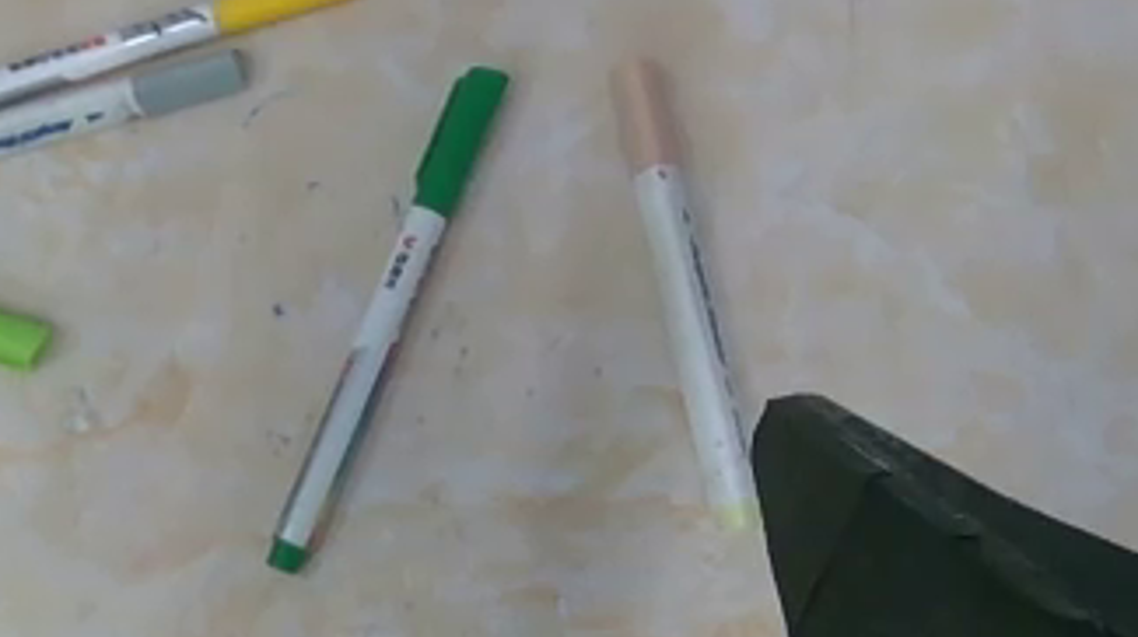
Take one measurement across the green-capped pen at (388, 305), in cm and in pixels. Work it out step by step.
True span ≈ 14.1 cm
Endpoints: (278, 569), (488, 69)
Span in pixels = √((488 - 278)² + (569 - 69)²) = 542 px
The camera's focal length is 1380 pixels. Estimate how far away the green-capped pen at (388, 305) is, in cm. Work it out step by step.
Distance from the camera = focal length · true span / span in pixels = 1380 · 14.1 / 542 = 35.9 cm
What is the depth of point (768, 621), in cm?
33.0
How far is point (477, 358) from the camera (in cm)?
35.8
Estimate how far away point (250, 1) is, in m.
0.384
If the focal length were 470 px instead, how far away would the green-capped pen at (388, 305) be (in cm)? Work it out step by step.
Distance from the camera = focal length · true span / span in pixels = 470 · 14.1 / 542 = 12.2 cm
